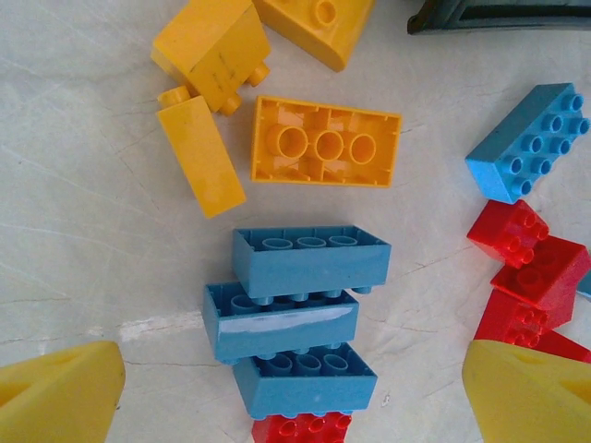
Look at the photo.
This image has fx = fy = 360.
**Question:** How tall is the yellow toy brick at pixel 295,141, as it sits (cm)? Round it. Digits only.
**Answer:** 2

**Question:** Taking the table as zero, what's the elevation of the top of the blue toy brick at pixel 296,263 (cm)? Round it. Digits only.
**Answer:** 3

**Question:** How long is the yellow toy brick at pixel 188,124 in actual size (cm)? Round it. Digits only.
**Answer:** 4

